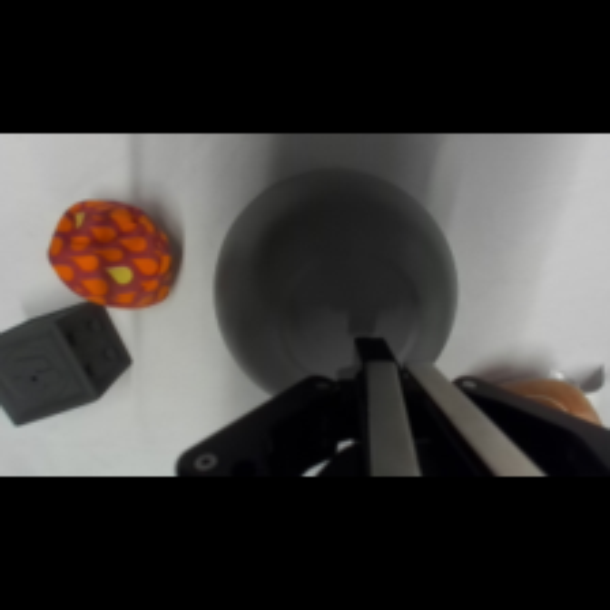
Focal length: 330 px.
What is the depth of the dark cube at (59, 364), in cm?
19.9
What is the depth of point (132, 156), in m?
0.212
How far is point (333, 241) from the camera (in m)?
0.182
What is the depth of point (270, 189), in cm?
21.9
